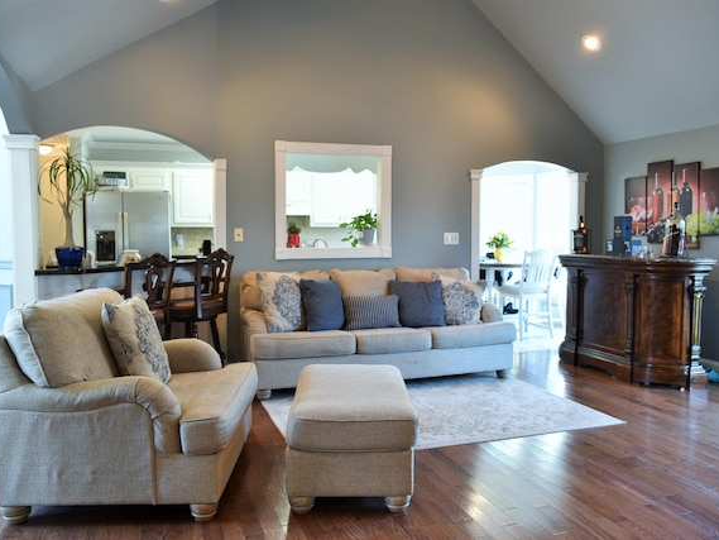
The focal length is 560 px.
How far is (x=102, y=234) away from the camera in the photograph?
708cm

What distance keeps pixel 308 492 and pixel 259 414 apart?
1528mm

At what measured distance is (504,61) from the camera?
5.82 metres

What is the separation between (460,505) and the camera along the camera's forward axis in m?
2.52

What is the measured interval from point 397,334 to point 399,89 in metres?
2.52

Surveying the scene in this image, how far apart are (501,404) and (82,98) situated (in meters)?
4.07

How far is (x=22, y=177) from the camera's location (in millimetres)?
4208

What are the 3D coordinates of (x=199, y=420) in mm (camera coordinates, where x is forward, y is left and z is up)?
(2339, 667, -625)

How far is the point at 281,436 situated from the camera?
134 inches

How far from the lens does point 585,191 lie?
6.19 meters

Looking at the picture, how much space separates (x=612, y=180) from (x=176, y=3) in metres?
4.68

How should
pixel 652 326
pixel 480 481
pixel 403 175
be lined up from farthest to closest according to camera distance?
1. pixel 403 175
2. pixel 652 326
3. pixel 480 481

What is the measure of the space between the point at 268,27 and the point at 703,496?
4.78 m

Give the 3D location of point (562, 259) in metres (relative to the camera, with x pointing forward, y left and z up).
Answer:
(5.41, -1.98, 0.10)

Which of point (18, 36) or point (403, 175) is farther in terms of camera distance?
point (403, 175)

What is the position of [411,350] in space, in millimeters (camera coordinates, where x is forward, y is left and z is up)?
(4488, -418, -650)

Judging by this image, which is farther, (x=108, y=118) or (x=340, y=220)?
(x=340, y=220)

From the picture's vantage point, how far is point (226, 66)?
5007mm

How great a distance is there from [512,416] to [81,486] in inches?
102

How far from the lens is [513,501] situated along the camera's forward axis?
8.37 ft

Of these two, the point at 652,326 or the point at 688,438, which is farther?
the point at 652,326

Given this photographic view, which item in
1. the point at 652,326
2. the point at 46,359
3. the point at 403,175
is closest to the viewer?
the point at 46,359

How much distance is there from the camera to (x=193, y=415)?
2.36 m
